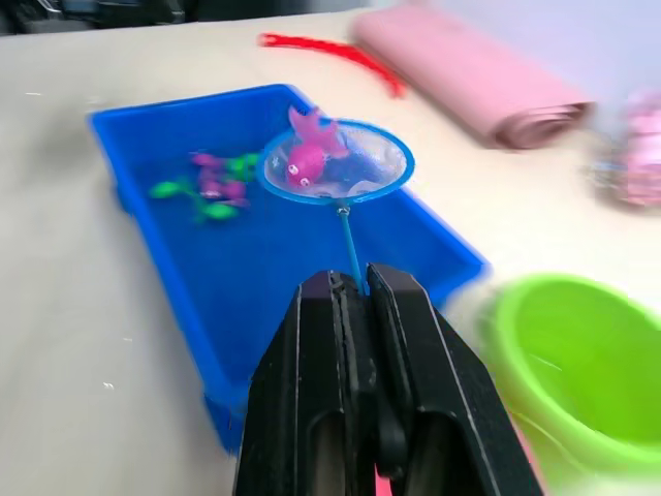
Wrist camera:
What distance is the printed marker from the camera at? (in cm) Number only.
No printed marker visible
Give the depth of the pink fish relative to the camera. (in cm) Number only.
19.2
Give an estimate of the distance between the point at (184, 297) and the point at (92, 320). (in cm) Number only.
10.7
